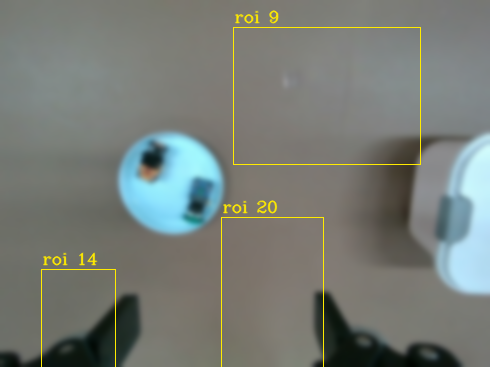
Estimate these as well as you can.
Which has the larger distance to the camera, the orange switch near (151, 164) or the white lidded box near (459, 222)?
The orange switch
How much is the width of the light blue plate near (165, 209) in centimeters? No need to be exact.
18 centimeters
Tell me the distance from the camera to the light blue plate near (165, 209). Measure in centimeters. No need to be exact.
56 centimeters
